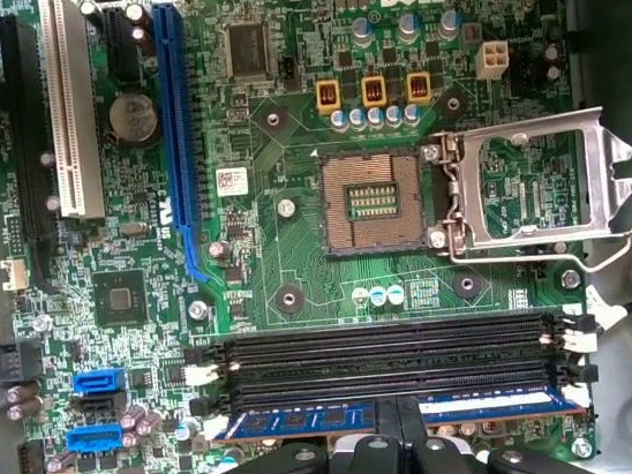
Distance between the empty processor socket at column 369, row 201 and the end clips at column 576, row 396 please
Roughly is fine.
11 centimeters.
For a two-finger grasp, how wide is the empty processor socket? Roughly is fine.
4 centimeters.
